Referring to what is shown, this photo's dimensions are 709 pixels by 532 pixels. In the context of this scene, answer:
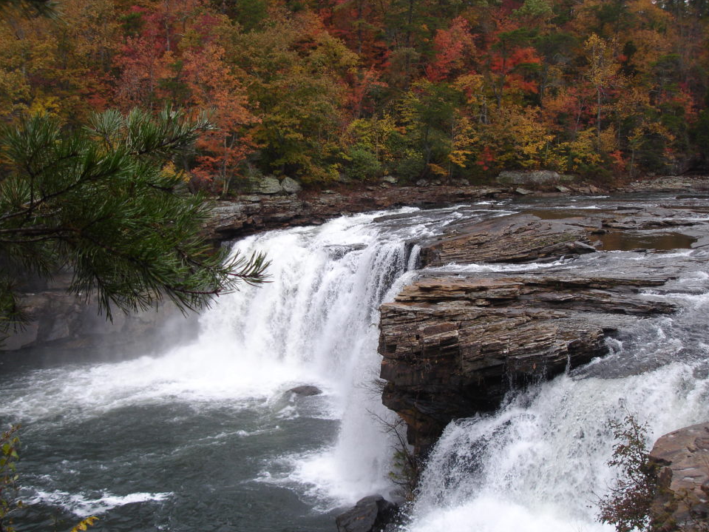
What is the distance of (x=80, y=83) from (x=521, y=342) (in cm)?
2238

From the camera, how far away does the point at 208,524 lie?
912 centimetres

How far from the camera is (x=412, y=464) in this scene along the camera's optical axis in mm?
9627

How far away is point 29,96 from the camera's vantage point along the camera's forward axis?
20438 millimetres

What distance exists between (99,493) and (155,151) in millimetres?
8826

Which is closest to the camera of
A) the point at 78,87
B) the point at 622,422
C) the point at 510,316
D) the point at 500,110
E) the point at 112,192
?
the point at 112,192

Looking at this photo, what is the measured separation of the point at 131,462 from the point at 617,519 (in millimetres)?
9354

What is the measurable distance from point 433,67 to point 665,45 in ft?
46.3

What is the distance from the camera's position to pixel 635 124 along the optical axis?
3076cm

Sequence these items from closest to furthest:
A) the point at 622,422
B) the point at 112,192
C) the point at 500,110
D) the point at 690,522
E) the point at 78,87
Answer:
1. the point at 112,192
2. the point at 690,522
3. the point at 622,422
4. the point at 78,87
5. the point at 500,110

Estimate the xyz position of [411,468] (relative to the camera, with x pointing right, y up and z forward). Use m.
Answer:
(1.04, -3.70, 9.64)

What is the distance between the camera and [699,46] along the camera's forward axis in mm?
34188

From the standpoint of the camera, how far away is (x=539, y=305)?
10022mm

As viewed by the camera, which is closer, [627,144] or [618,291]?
[618,291]

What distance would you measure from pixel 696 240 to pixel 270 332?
12638mm

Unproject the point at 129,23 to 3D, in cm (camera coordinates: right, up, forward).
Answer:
(-1202, 1293, 2772)

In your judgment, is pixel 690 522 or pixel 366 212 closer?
pixel 690 522

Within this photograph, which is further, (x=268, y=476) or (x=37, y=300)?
(x=37, y=300)

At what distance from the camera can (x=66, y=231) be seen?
10.1ft

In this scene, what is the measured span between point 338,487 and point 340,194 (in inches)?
685

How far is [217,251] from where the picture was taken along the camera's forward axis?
3894 millimetres

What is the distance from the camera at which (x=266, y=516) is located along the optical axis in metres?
9.31

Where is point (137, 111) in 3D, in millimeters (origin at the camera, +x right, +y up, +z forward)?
(-1586, 1128, 3803)
